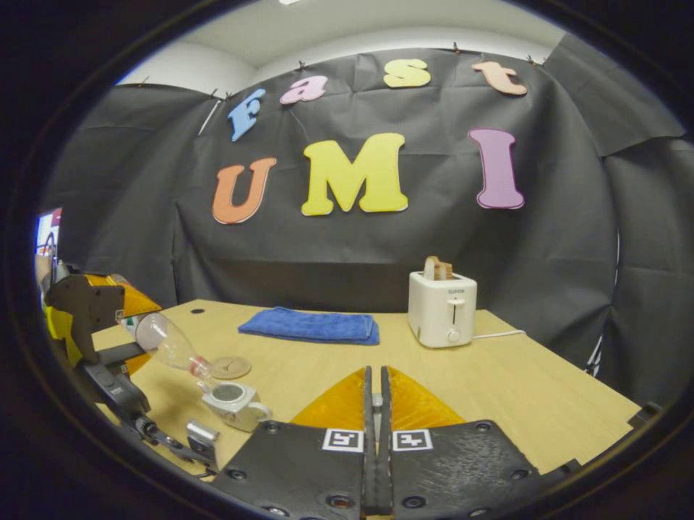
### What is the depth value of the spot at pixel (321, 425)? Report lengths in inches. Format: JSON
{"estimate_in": 3.1}

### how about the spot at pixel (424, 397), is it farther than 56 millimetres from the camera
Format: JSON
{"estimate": true}

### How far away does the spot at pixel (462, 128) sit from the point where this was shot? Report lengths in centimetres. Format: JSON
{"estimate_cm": 56.6}

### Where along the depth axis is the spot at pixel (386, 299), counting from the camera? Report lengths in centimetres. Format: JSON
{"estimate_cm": 70.6}

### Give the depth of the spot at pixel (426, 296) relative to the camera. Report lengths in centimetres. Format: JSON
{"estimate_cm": 45.6}

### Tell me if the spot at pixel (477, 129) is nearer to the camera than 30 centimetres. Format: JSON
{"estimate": false}

